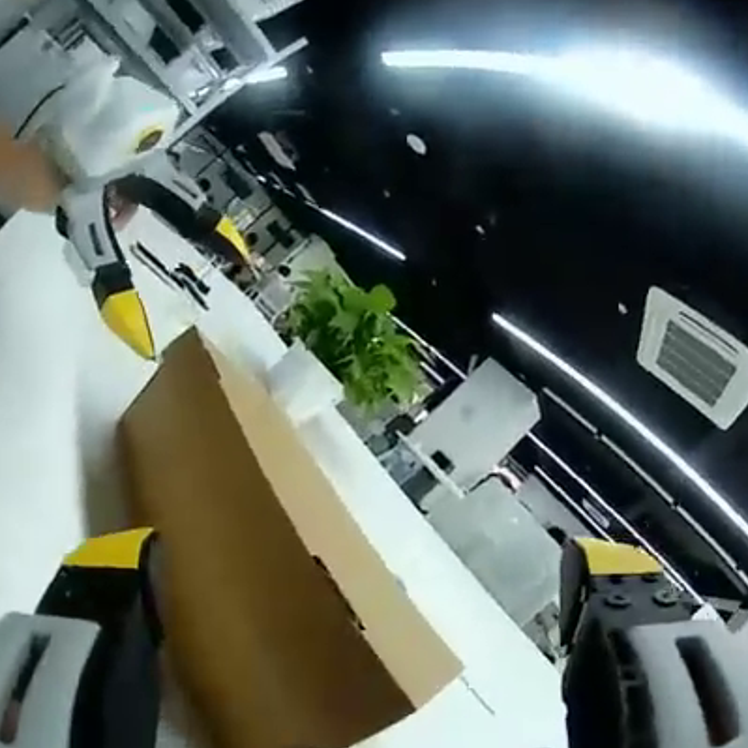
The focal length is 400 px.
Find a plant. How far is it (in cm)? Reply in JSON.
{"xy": [345, 325], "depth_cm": 76.3}
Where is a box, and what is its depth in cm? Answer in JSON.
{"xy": [300, 647], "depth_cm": 13.7}
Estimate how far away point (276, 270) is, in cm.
509.0
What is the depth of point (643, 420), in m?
2.995
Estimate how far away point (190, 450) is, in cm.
23.3
